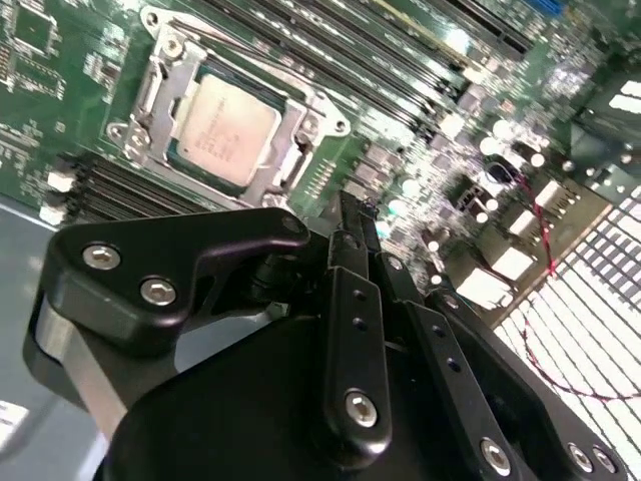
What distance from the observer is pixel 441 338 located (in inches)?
3.61

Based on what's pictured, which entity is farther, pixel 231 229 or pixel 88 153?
pixel 88 153

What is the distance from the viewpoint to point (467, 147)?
0.20 meters

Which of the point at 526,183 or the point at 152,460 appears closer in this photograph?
the point at 152,460

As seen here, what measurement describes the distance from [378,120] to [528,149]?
0.246 ft

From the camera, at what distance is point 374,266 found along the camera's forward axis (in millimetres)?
124

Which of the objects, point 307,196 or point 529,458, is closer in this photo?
point 529,458

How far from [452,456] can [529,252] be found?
158 mm

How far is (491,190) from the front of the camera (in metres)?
0.20

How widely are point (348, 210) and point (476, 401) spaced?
83 millimetres

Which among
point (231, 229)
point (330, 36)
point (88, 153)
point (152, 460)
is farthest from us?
point (88, 153)

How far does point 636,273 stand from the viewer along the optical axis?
0.15m

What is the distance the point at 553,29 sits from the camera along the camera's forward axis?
6.70 inches

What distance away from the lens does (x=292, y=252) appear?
10.7 centimetres

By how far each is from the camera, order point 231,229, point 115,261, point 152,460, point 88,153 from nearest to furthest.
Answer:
point 152,460
point 115,261
point 231,229
point 88,153

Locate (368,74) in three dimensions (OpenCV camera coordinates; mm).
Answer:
(22, -74, 178)

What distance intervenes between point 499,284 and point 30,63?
0.24 meters

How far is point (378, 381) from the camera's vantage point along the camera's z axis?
70 mm

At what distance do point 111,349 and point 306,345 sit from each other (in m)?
0.04

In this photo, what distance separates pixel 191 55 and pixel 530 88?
0.15m

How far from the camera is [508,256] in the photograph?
19.2 centimetres

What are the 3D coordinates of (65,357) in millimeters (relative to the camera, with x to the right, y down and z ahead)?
(-47, 22, 73)

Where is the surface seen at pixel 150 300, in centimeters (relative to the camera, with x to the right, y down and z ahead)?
(-2.9, 1.1, 6.9)
